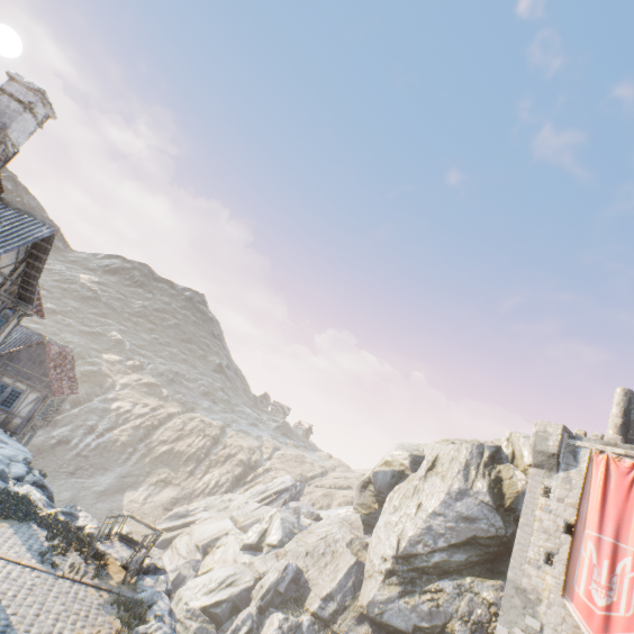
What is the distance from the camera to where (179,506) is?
4489cm

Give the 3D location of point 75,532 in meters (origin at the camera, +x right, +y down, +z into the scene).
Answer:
(-9.56, 8.58, 14.18)

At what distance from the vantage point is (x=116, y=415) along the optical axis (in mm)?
55240

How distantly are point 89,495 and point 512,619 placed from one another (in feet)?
138

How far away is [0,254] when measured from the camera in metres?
11.6

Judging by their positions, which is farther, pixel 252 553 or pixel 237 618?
pixel 252 553

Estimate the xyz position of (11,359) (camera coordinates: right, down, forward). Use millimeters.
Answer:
(-20024, 2838, 23692)

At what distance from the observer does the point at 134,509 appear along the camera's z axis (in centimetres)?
4135

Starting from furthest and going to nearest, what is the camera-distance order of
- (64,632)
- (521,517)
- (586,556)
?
(521,517), (586,556), (64,632)

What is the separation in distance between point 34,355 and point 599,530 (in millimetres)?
35023

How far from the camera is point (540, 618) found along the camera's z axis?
59.9 ft

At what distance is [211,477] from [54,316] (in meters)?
49.6

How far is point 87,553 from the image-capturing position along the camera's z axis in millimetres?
12633

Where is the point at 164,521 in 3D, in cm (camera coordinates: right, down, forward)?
(-1752, 2361, 4109)

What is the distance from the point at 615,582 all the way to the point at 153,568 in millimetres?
21086

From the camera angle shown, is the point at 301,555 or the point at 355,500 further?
the point at 355,500

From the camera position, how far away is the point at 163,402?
223ft

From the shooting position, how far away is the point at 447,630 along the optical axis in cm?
2189

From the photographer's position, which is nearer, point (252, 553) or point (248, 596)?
point (248, 596)

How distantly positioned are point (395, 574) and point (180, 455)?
129 ft

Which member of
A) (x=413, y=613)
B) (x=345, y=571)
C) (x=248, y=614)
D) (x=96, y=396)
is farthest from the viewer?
(x=96, y=396)

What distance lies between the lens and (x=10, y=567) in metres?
10.9

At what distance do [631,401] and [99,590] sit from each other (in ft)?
105
